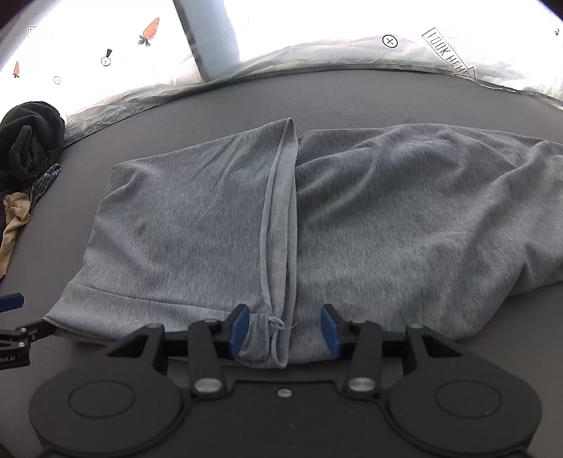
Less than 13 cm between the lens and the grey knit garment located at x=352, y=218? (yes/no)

no

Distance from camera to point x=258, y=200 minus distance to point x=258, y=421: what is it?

16.7 cm

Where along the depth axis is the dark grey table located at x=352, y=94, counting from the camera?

33.4 cm

